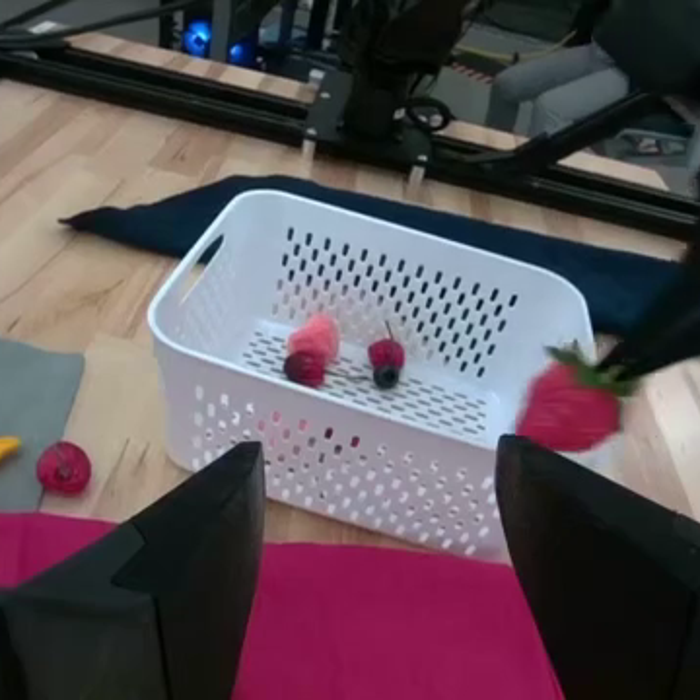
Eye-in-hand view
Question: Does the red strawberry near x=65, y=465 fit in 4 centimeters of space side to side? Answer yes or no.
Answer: yes

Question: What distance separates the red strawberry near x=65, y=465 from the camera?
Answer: 27.9 centimeters

